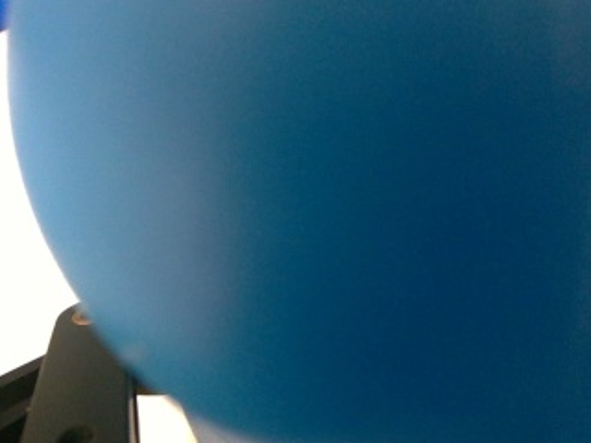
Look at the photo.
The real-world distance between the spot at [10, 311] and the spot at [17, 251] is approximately 3.3 cm.
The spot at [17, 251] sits 19.1 cm from the camera.
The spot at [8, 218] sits 20.3 cm from the camera.
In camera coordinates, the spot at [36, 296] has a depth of 17.8 cm.
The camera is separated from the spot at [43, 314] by 17.3 cm.
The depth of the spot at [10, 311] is 17.3 cm.
